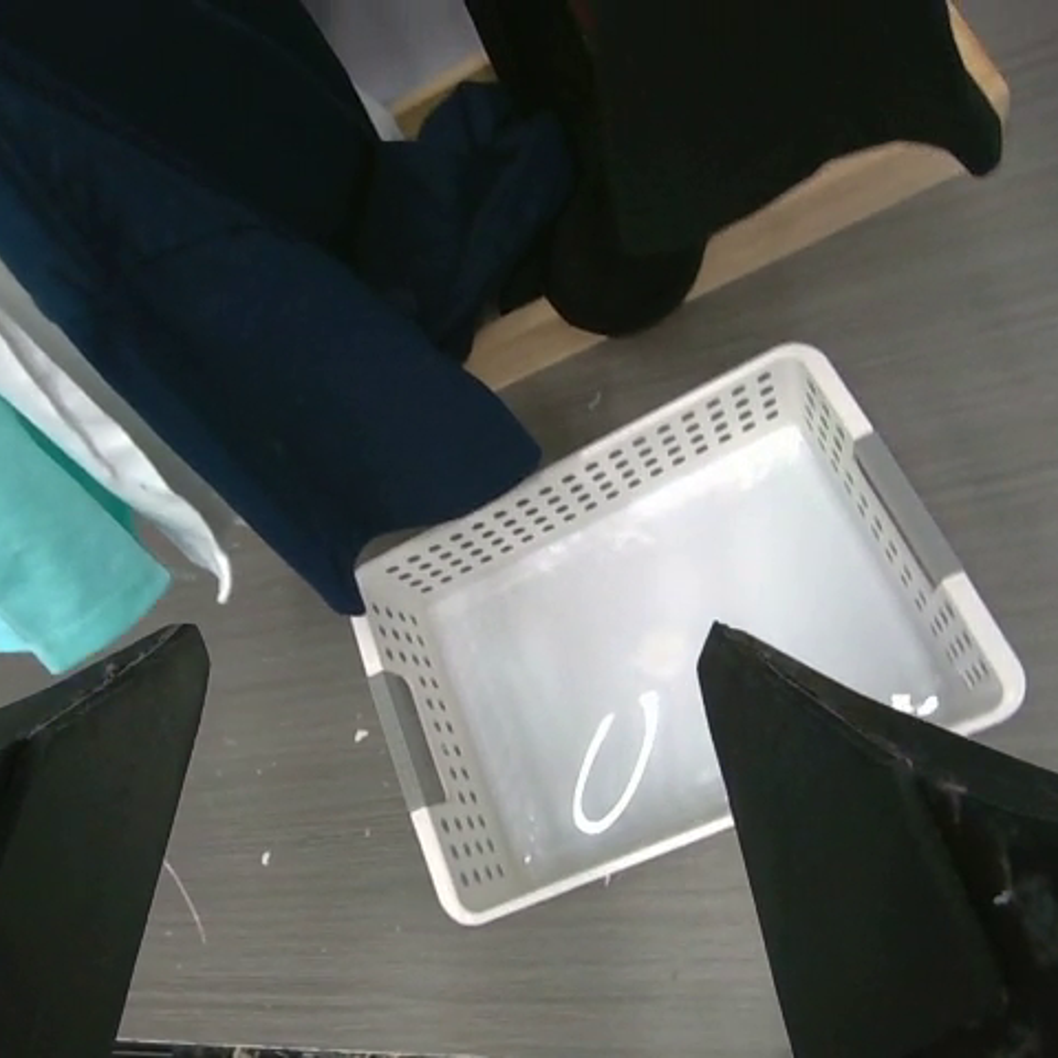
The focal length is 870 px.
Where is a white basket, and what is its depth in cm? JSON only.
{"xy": [530, 638], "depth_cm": 54.8}
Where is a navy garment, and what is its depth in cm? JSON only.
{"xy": [309, 402], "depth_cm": 31.2}
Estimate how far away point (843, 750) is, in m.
0.09
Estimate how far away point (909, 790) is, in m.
0.08
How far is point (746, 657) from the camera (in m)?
0.13
